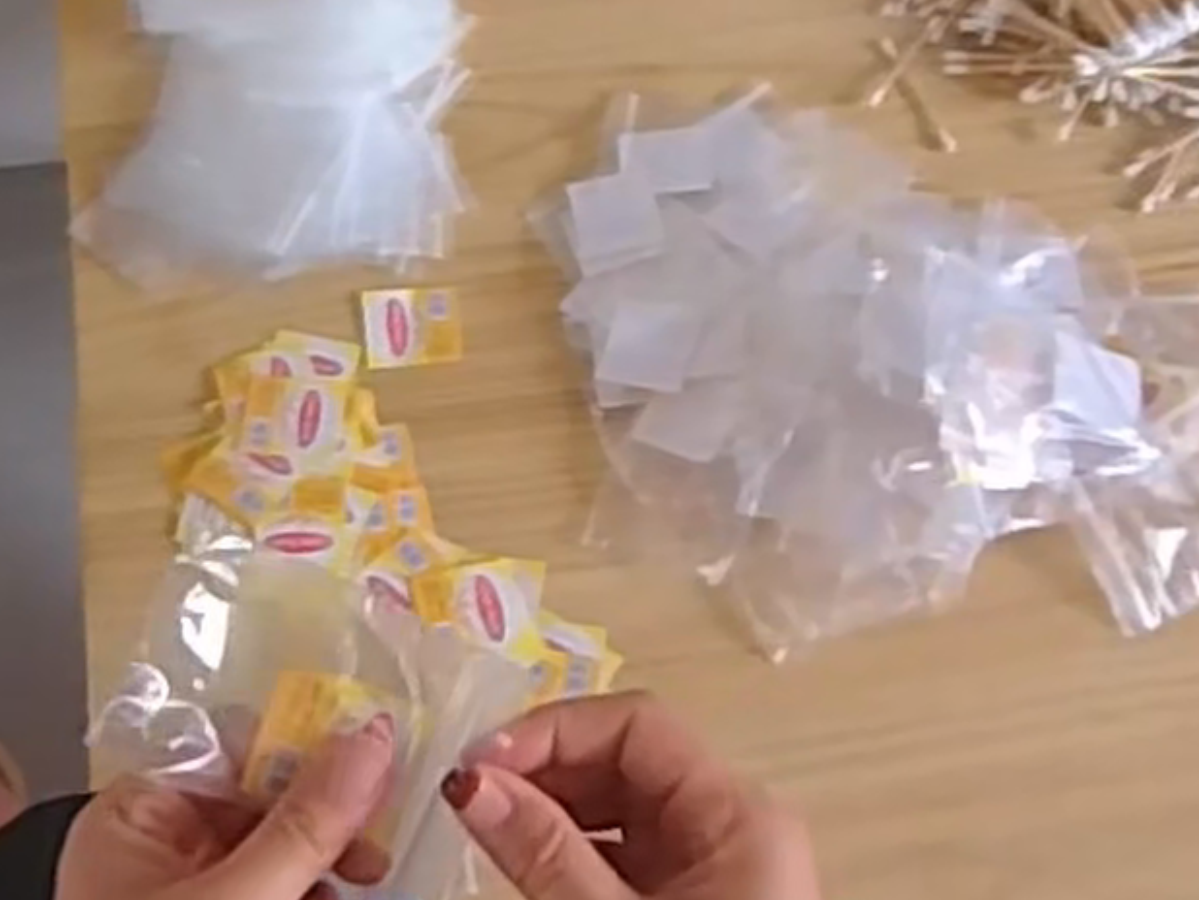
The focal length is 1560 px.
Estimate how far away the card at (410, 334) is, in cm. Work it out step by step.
Opposite edges: (357, 328), (460, 328)
True size ≈ 4.6 cm
Size in the image = 460 − 357 = 103 px
Distance = focal length × true size ÷ size in the image = 1560 × 4.6 ÷ 103 = 69.7 cm
